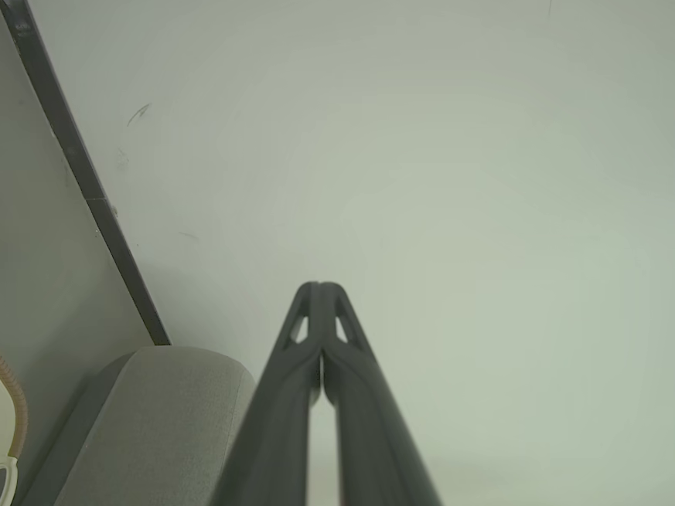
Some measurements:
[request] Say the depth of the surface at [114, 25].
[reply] The surface at [114, 25] sits about 65.5 centimetres away.
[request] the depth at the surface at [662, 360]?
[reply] Estimated at 105.7 centimetres.
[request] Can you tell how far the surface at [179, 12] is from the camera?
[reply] The camera is 65.1 centimetres from the surface at [179, 12].
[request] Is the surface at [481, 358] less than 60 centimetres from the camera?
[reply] Nope
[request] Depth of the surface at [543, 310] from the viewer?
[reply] Maybe 97.4 centimetres.
